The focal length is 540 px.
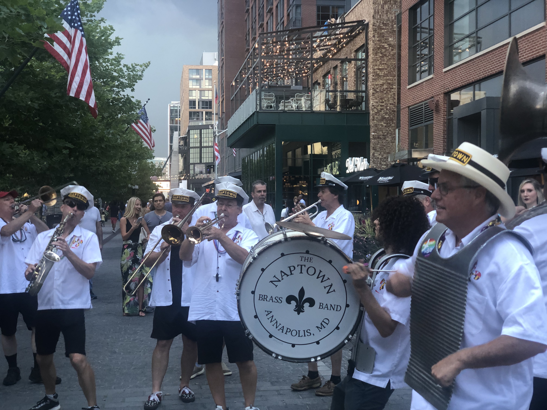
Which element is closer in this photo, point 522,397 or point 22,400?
point 522,397

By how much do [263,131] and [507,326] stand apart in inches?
1106

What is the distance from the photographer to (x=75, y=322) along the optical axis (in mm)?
4668

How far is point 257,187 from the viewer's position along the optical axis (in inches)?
309

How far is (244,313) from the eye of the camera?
340 cm

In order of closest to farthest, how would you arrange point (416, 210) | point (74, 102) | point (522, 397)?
point (522, 397), point (416, 210), point (74, 102)

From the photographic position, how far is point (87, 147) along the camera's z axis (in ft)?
53.6

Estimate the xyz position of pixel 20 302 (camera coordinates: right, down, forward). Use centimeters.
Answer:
(-273, 105, 581)

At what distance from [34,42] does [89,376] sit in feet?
19.5

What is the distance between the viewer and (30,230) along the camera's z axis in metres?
6.18

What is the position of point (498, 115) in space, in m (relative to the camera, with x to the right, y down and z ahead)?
(1.17, -0.47, 2.80)

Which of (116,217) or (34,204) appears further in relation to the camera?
(116,217)

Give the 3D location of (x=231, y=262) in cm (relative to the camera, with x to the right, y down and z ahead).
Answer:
(-36, 49, 462)

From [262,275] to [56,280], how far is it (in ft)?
7.35

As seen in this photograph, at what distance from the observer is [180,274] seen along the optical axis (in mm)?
5691

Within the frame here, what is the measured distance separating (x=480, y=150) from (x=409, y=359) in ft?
3.82

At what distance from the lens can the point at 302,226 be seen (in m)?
3.26

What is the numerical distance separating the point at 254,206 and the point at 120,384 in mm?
3275

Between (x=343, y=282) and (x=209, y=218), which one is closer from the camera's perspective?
(x=343, y=282)

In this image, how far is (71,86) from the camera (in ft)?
34.5

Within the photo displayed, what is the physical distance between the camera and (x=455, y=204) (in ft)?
7.50

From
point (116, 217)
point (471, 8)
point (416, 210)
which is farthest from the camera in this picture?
point (116, 217)

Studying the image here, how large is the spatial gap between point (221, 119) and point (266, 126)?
41030 millimetres
